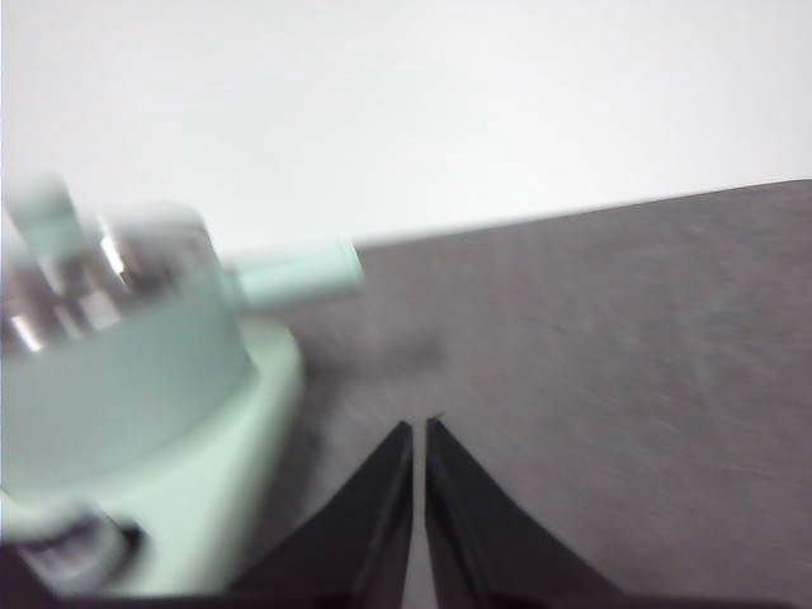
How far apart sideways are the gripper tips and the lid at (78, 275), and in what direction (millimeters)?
It's 166 millimeters to the left.
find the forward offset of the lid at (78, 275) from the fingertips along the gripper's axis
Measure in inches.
Around 6.5 inches to go.
